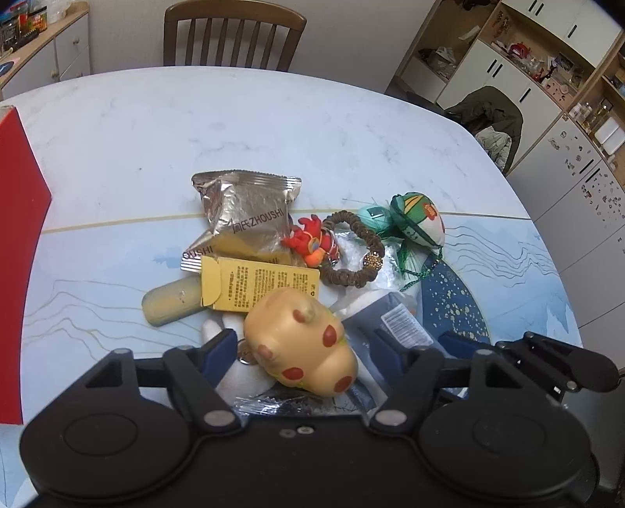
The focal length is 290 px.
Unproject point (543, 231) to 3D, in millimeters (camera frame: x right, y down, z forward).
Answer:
(1554, -232, 1430)

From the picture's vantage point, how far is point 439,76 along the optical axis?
196.7cm

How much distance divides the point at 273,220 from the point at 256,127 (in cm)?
16.2

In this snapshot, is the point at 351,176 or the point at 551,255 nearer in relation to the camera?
the point at 351,176

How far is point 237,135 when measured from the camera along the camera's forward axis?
0.939 feet

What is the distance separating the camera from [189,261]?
179mm

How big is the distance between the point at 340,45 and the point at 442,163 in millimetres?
858

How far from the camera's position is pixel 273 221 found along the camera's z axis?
0.205 m

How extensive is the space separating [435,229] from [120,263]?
0.266 meters

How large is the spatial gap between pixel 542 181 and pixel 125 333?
2.143m

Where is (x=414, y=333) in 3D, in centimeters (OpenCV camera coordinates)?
(6.2, 3.8, 15.7)

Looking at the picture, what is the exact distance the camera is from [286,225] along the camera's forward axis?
8.36 inches

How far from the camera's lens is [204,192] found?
0.662 feet

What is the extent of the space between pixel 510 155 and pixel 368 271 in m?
1.306

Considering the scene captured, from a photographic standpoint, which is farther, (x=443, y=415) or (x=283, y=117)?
(x=283, y=117)

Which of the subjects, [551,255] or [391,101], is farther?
[551,255]

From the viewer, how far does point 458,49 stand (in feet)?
5.749

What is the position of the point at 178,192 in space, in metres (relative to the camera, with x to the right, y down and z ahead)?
(-0.111, -0.064, 0.230)

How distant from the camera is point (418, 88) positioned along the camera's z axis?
2.221m

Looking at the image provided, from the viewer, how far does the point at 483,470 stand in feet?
0.123

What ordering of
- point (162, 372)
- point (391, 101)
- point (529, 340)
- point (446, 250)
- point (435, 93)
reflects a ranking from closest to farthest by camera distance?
point (162, 372), point (529, 340), point (446, 250), point (391, 101), point (435, 93)

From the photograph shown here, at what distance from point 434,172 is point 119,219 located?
0.389 metres

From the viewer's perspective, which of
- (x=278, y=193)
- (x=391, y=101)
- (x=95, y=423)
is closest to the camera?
(x=95, y=423)
